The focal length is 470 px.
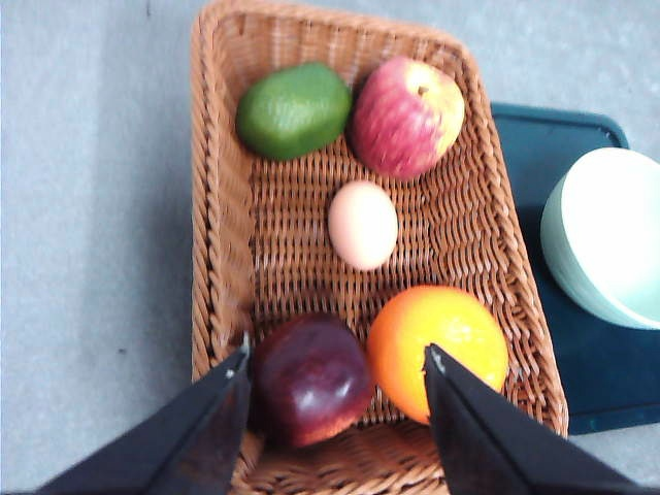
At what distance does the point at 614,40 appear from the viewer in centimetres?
51.3

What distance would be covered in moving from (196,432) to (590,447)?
0.336m

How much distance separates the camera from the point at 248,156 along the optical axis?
0.313m

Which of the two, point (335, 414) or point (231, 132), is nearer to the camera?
point (335, 414)

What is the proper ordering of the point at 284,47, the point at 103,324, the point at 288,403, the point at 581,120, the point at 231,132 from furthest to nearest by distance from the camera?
1. the point at 581,120
2. the point at 284,47
3. the point at 231,132
4. the point at 103,324
5. the point at 288,403

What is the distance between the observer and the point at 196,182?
247 mm

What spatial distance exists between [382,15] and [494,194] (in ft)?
0.711

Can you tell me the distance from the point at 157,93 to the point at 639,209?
15.23 inches

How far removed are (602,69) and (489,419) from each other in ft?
1.688

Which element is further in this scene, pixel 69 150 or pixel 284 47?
pixel 284 47

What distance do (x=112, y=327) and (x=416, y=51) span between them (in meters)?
0.273

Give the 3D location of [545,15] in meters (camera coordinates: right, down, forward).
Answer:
(0.211, -0.242, 0.493)

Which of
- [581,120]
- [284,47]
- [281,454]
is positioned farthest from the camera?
[581,120]

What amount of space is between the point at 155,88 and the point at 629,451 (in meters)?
0.426

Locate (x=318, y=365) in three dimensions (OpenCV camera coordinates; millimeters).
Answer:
(-12, 56, 222)

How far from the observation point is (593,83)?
0.475 m

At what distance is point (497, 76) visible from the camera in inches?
17.21

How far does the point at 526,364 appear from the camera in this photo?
0.277m

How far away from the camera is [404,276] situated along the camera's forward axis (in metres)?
0.324

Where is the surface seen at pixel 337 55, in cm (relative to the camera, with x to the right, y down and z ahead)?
(-0.4, -13.5, 33.2)

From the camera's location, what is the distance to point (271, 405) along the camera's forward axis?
0.220 metres

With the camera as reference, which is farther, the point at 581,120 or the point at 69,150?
the point at 581,120

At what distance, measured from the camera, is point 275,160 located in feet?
1.005
